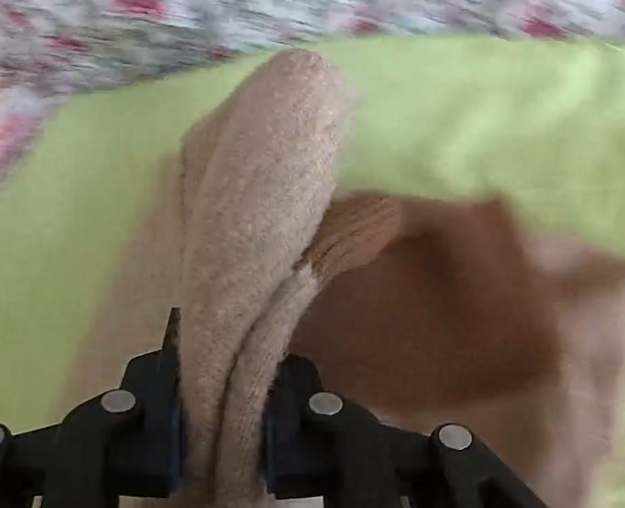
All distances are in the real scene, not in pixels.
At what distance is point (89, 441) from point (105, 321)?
0.255 metres

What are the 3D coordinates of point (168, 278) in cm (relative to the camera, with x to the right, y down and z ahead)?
(-9.9, 1.8, 28.3)

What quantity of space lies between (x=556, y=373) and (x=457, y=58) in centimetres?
21.6

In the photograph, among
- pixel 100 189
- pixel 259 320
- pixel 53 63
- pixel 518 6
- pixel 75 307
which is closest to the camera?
pixel 259 320

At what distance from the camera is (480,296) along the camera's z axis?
164 millimetres

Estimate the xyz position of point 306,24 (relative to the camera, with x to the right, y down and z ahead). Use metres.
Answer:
(0.002, -0.182, 0.309)

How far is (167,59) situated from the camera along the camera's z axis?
39.5 centimetres

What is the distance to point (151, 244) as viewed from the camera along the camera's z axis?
1.009ft

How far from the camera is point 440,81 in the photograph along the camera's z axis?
0.263 meters

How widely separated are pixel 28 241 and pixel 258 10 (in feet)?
1.108

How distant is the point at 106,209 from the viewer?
351mm

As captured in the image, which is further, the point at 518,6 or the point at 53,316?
the point at 53,316

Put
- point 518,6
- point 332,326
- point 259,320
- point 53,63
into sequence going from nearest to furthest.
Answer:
point 259,320
point 332,326
point 518,6
point 53,63

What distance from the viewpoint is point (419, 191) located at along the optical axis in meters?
0.242

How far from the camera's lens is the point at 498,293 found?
0.528 feet

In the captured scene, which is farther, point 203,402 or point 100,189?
point 100,189

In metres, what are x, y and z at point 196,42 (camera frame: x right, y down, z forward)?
(-0.105, -0.202, 0.363)

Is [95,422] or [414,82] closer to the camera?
[95,422]

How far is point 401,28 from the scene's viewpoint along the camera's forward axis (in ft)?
0.935

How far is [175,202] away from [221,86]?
11.8cm

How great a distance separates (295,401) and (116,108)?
44.1cm

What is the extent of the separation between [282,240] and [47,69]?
0.582m

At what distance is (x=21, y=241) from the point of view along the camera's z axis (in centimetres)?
39.2
